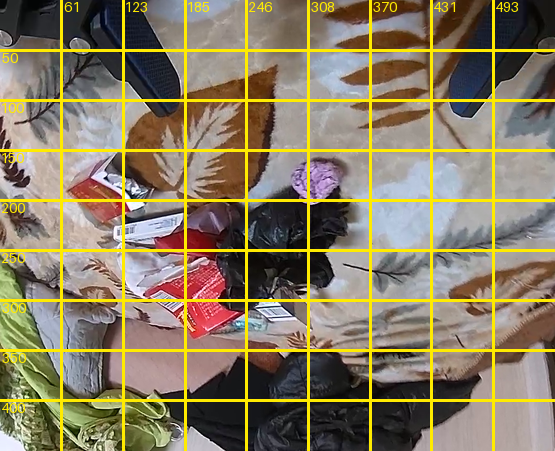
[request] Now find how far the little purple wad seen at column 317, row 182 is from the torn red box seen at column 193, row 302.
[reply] 0.153 m
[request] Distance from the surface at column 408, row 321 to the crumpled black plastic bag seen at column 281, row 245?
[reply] 0.316 m
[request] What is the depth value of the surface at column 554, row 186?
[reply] 0.182 m
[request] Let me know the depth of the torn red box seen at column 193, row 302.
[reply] 0.271 m
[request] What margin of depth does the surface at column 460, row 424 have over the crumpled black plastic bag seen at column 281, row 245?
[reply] 0.513 m
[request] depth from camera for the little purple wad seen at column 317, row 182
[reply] 0.212 m
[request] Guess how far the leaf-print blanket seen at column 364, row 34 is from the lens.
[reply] 0.140 m
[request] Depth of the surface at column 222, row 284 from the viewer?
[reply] 0.253 m
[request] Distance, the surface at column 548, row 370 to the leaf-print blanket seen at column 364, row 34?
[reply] 1.169 m
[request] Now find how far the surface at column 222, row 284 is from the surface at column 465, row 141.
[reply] 0.209 m
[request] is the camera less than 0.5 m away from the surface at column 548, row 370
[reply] No
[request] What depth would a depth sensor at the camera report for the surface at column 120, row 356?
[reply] 0.720 m
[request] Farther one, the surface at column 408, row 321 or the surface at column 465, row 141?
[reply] The surface at column 408, row 321
